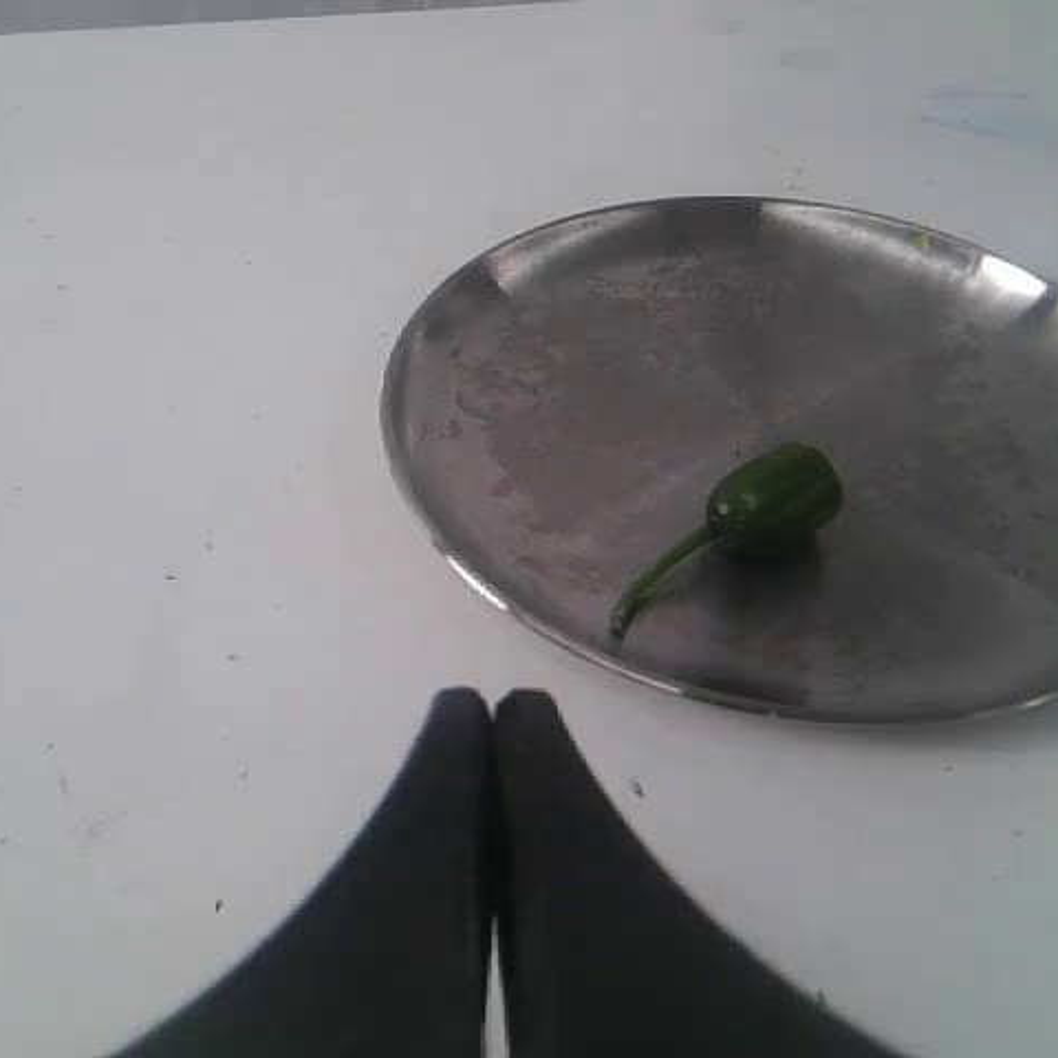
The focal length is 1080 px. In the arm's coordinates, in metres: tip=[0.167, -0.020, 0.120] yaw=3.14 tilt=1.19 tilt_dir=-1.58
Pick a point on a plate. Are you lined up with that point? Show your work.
Plate: at (922, 355)
Going straight down, the gripper lands: below the picture
Error right in the picture ≈ 0.159 m
Error up in the picture ≈ 0.249 m
Picture right, in the arm's axes = (cos(yaw), sin(yaw)) = (cos(3.14), sin(3.14)) = (-1.000, 0.002)
Picture up, in the arm's axes = (-sin(yaw), cos(yaw)) = (-0.002, -1.000)
Move = error right × picture right + error up × picture up = 0.159 × (-1.000, 0.002) + 0.249 × (-0.002, -1.000) = (-0.159, -0.249) m
New position = tip + move = (0.167, -0.020) + (-0.159, -0.249) = (0.008, -0.269) m
Length of the move = √((-0.159)² + (-0.249)²) = 0.295 m
Lined up (within 0.02 m)? 0.295 ≥ 0.02, so no
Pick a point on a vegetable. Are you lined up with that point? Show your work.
Vegetable: at (779, 492)
Going straight down, the gripper lands: below the picture
Error right in the picture ≈ 0.087 m
Error up in the picture ≈ 0.158 m
Picture right, in the arm's axes = (cos(yaw), sin(yaw)) = (cos(3.14), sin(3.14)) = (-1.000, 0.002)
Picture up, in the arm's axes = (-sin(yaw), cos(yaw)) = (-0.002, -1.000)
Move = error right × picture right + error up × picture up = 0.087 × (-1.000, 0.002) + 0.158 × (-0.002, -1.000) = (-0.087, -0.158) m
New position = tip + move = (0.167, -0.020) + (-0.087, -0.158) = (0.080, -0.178) m
Length of the move = √((-0.087)² + (-0.158)²) = 0.180 m
Lined up (within 0.02 m)? 0.180 ≥ 0.02, so no
